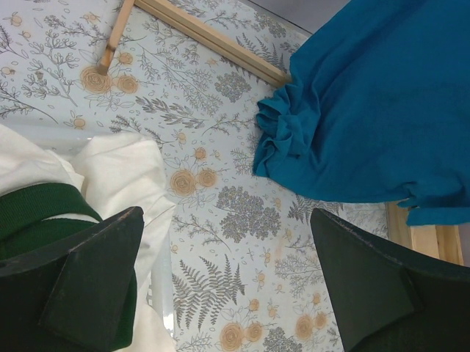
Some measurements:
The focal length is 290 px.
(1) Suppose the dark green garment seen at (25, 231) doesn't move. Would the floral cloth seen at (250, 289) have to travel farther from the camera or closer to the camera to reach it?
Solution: Closer
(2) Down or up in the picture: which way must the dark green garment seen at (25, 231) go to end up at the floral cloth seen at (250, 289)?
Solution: Down
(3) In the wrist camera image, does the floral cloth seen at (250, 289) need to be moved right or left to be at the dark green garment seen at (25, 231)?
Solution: Left
